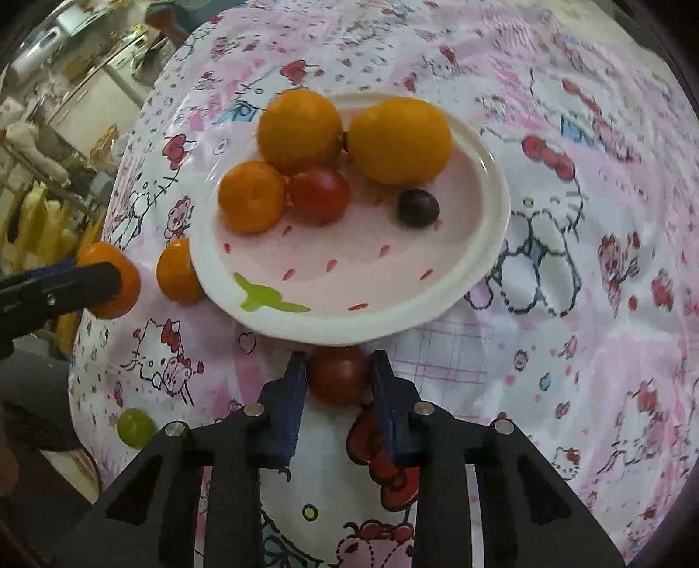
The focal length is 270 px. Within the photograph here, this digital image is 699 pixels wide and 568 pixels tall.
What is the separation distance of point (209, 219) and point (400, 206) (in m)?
0.122

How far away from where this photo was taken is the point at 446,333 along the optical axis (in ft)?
0.407

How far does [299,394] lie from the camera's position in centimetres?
9.7

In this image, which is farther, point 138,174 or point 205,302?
point 138,174

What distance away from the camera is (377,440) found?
0.381ft

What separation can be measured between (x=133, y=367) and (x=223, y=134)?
21.5 cm

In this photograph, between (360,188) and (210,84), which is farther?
(210,84)

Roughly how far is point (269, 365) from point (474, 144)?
0.182 m

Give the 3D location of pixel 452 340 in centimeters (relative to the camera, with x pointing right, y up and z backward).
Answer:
(5.6, -2.4, -12.2)

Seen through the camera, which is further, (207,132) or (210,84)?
(210,84)

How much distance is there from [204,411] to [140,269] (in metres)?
0.129

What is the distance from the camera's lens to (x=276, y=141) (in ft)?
0.468

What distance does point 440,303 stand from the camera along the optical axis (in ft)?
0.350

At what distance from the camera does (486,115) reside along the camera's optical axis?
15.3 cm

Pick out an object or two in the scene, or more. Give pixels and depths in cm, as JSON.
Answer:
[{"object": "red tomato", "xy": [338, 378], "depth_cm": 11.1}]

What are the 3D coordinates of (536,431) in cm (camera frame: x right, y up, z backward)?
(9.5, -6.7, -9.0)

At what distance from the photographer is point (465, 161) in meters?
0.141

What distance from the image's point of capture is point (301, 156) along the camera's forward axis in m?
0.146
